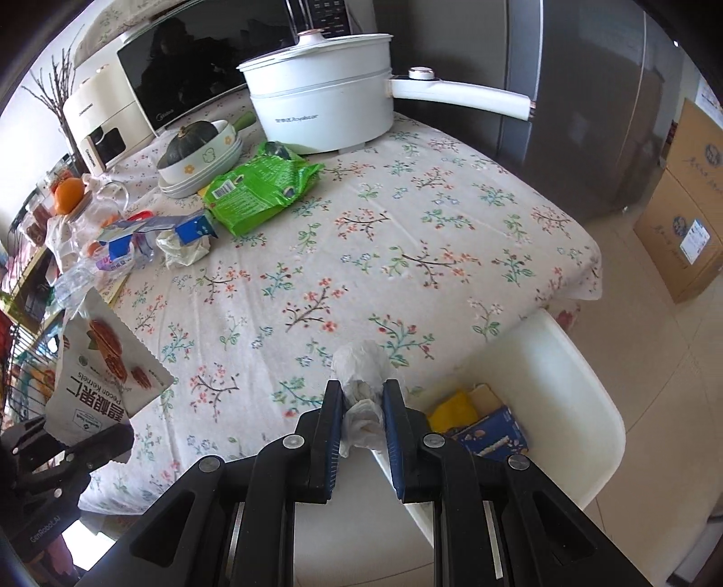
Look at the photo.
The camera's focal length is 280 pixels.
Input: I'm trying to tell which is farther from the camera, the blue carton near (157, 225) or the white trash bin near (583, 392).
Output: Farther: the blue carton
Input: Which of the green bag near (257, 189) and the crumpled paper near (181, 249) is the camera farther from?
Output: The green bag, I'd say.
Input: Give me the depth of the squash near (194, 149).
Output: It's 31.4 cm away.
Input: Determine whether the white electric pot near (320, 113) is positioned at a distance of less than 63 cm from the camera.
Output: Yes.
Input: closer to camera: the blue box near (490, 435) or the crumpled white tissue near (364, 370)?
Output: I'd say the crumpled white tissue.
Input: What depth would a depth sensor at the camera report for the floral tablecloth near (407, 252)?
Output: Its depth is about 24.8 cm.
